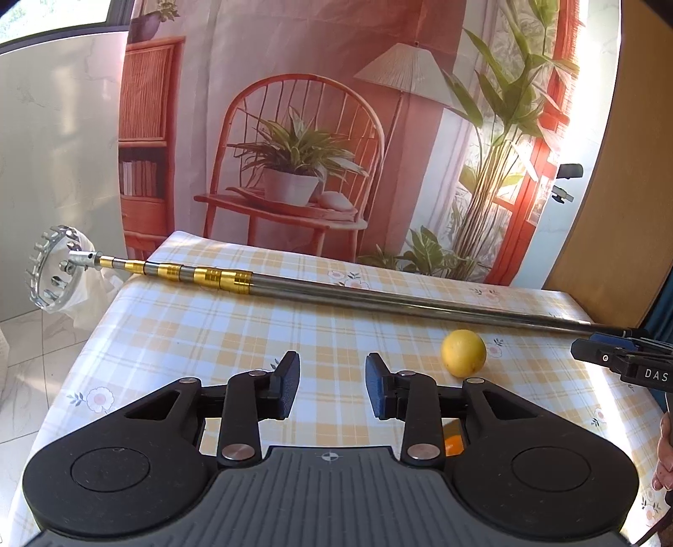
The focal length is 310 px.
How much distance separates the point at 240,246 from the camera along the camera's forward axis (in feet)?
1.724

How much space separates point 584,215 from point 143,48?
1.174 meters

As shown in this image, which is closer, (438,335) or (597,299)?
(438,335)

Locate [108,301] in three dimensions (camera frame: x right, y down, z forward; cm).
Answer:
(-38.3, 2.9, 45.0)

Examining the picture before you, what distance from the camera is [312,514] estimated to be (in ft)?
0.143

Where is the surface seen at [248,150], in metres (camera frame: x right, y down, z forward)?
(-0.193, -0.322, 0.694)

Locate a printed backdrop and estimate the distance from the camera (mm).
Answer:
(316, 147), 689 mm

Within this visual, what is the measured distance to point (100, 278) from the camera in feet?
1.406

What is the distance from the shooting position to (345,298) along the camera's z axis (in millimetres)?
408

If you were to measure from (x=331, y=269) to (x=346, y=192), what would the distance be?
323mm

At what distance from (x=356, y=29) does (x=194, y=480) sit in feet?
2.508

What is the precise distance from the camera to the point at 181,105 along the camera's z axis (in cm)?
61.3

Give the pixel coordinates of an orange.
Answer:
(454,444)

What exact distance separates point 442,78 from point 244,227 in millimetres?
627

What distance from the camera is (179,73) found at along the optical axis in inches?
22.21

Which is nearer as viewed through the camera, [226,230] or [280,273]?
[280,273]

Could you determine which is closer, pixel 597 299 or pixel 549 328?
pixel 549 328

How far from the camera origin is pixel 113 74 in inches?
29.37

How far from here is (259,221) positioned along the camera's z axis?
79.8 cm

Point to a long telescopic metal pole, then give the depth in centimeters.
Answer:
[379,297], 41.3 centimeters
